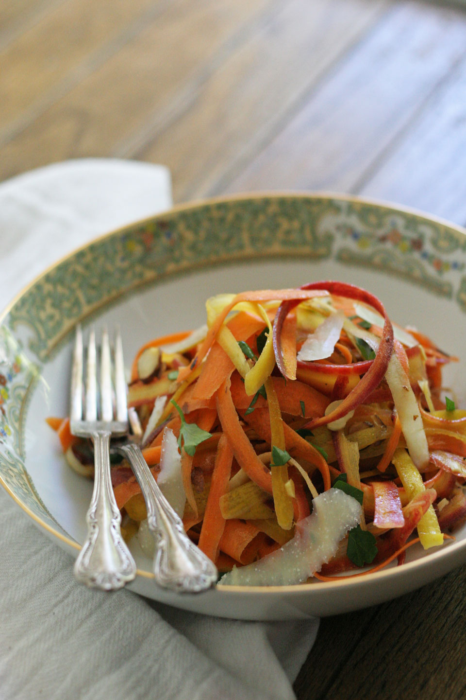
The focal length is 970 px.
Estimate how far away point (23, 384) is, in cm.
56.6
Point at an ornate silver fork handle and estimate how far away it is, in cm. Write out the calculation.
Position in the image: (103, 530)
Edge pixels: (100, 430), (106, 590)
Size in the image = sqrt((106 - 100)^2 + (590 - 430)^2) = 160 px
Actual size: about 6.9 cm
Depth = focal length * actual size / size in the image = 970 * 6.9 / 160 = 41.8 cm
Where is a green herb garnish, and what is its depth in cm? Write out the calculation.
Position in the image: (190, 433)
Edge pixels: (172, 399), (195, 451)
Size in the image = sqrt((195 - 172)^2 + (451 - 399)^2) = 57 px
Actual size: about 2.9 cm
Depth = focal length * actual size / size in the image = 970 * 2.9 / 57 = 49.4 cm
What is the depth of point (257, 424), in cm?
49.7
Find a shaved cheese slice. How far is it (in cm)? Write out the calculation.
Position in the image: (302, 545)
Edge pixels: (217, 584), (358, 502)
Size in the image = sqrt((358 - 217)^2 + (584 - 502)^2) = 163 px
Actual size: about 7.7 cm
Depth = focal length * actual size / size in the image = 970 * 7.7 / 163 = 45.8 cm
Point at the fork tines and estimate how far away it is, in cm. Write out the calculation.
Position in the image: (106, 383)
Edge pixels: (93, 328), (100, 421)
Size in the image = sqrt((100 - 93)^2 + (421 - 328)^2) = 93 px
Actual size: about 5.4 cm
Depth = focal length * actual size / size in the image = 970 * 5.4 / 93 = 56.3 cm
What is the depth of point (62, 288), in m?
0.617
